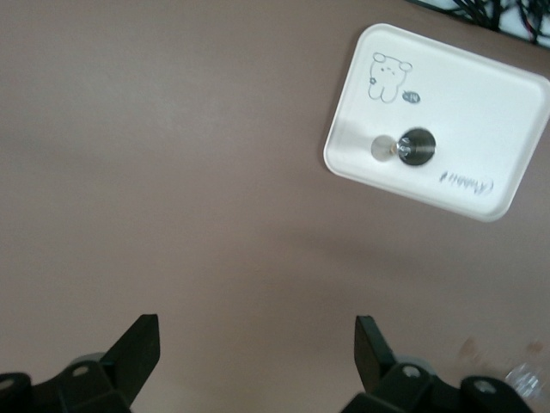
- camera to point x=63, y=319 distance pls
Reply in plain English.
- Point x=63, y=319 lies at roughly 54.8 centimetres from the camera.
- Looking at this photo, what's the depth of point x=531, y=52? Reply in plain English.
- From where the picture was taken, point x=531, y=52 is about 48.3 centimetres away.
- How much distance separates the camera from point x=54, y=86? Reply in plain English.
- By my estimate, point x=54, y=86 is 47.8 centimetres from the camera.
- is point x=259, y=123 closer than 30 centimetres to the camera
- no
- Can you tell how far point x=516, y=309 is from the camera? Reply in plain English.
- The depth of point x=516, y=309 is 56.5 centimetres.
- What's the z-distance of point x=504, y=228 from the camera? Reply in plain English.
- Looking through the camera, point x=504, y=228 is about 53.6 centimetres away.
